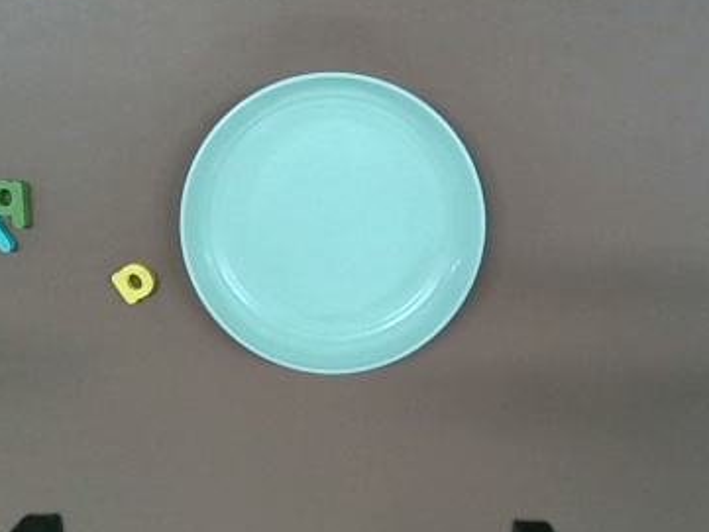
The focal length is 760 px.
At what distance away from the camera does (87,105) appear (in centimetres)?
50.1

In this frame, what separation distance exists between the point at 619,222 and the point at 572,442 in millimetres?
163

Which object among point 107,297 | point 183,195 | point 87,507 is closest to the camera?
point 183,195

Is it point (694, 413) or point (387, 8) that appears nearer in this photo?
point (387, 8)

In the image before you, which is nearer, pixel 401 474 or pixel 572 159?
pixel 572 159

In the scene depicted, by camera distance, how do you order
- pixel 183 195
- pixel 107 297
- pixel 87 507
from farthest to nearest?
pixel 87 507
pixel 107 297
pixel 183 195

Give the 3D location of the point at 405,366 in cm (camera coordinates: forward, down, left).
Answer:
(54.1, 7.1, -3.6)

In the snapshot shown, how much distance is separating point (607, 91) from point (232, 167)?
0.253 m

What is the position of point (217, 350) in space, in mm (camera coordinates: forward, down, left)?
(539, 60, 98)

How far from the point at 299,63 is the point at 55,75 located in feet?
0.529

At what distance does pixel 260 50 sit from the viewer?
49.4cm

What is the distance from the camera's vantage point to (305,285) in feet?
1.714

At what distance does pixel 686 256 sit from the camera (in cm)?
52.5

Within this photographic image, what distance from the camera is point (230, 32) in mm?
492

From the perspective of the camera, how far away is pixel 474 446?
0.555m

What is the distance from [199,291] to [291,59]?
16.4 centimetres

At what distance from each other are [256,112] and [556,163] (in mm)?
203

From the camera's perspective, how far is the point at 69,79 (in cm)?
49.7

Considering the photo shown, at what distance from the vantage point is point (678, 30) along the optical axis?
1.618 feet

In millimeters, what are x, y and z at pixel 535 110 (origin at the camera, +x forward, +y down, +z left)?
(504, -103, -119)

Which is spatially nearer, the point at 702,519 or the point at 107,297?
the point at 107,297

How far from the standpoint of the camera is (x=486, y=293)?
0.530 m

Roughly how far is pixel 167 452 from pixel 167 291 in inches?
4.81
